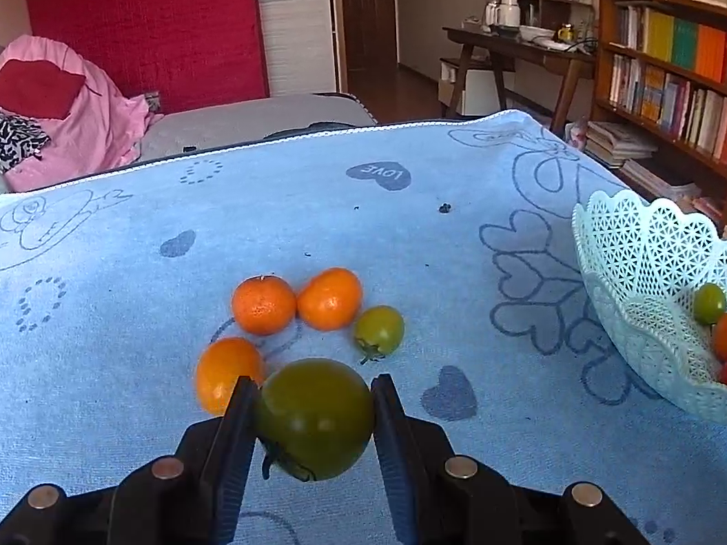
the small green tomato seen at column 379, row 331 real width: 31 millimeters
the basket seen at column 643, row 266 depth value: 250 millimeters
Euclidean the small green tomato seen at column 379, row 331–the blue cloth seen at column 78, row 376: 187 millimeters
